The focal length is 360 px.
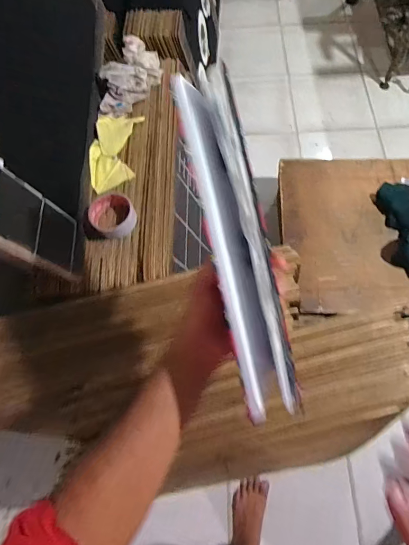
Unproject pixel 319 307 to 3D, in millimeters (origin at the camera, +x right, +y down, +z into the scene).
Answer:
(384, 101, 1192)

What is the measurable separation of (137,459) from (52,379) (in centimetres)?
35.5

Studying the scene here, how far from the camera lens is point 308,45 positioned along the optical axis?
1.832 metres

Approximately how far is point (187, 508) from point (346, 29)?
2490 millimetres

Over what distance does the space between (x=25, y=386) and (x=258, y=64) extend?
80.90 inches

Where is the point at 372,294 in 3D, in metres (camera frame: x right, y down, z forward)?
(0.563, 0.060, 1.181)

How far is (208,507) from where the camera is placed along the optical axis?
131.8 cm

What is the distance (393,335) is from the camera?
0.640 meters

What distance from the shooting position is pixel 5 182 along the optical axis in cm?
51.3

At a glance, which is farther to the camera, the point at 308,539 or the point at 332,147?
the point at 332,147

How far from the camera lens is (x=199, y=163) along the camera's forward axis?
1.028ft

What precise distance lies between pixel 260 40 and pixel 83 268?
1.919 metres

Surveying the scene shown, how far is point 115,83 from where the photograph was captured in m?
0.789

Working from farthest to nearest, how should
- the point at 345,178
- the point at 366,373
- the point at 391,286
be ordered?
1. the point at 345,178
2. the point at 391,286
3. the point at 366,373

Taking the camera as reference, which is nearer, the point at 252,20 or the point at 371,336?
the point at 371,336

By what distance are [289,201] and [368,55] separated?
4.656ft

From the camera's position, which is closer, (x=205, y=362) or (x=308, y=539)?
(x=205, y=362)

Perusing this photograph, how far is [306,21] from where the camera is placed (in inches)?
74.80

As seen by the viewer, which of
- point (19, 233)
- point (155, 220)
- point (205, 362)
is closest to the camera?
point (205, 362)

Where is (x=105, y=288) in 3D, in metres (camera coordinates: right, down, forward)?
(-0.184, 0.020, 0.710)

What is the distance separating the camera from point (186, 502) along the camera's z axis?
1328 millimetres

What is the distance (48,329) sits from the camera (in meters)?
0.700

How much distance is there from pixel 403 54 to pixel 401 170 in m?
0.717
